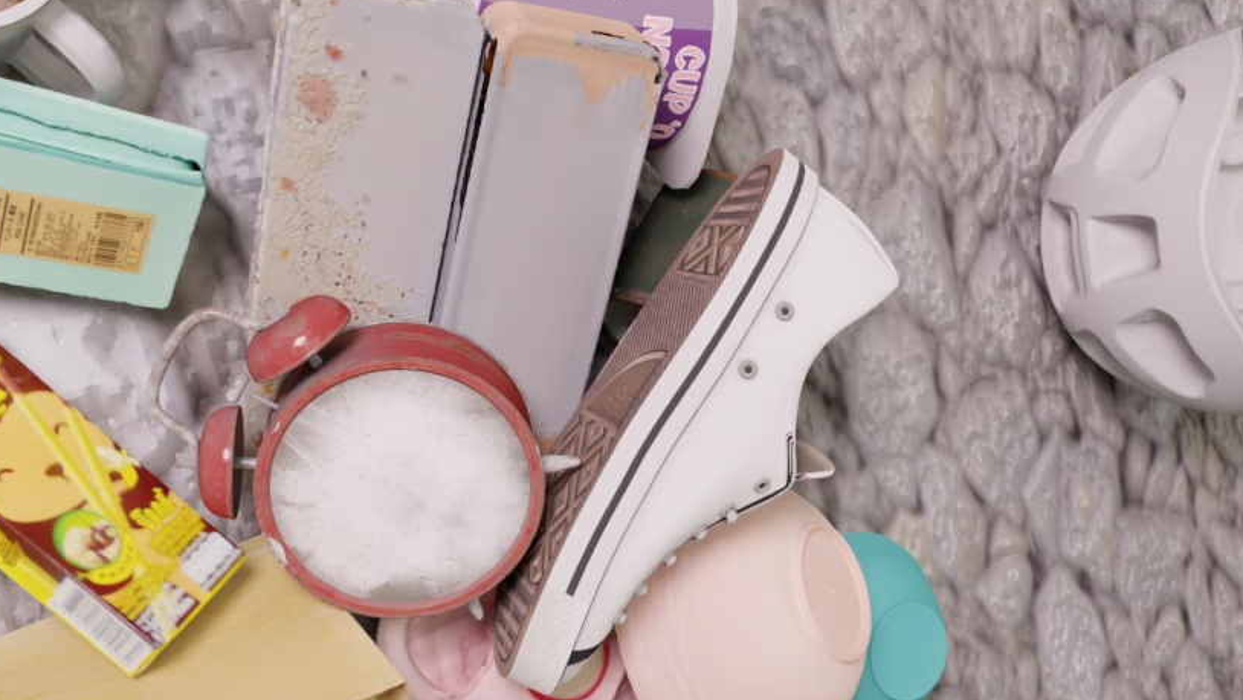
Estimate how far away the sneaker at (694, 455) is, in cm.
59.5
